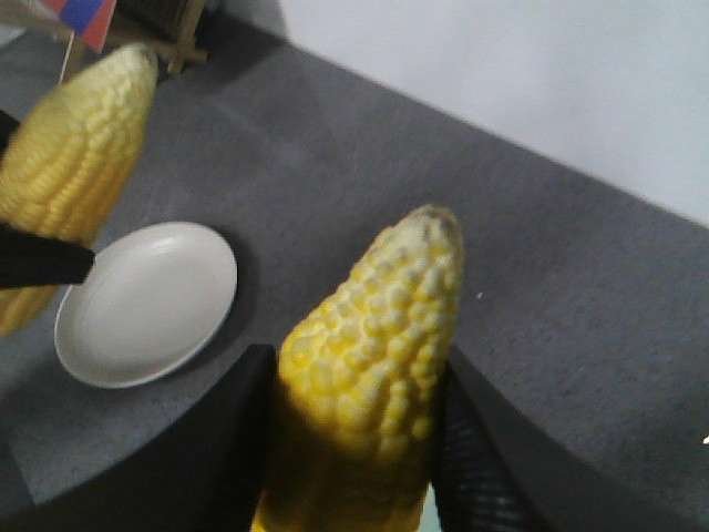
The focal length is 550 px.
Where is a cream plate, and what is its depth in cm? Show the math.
Pixel: (153, 299)
Endpoints: (74, 376), (216, 234)
Size in the image = sqrt((216 - 74)^2 + (376 - 234)^2) = 201 px
Real size: about 19.9 cm
Distance from the camera = focal length * real size / size in the image = 550 * 19.9 / 201 = 54.5 cm
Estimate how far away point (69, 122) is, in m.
0.195
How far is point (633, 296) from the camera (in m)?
0.493
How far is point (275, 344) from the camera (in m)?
0.541
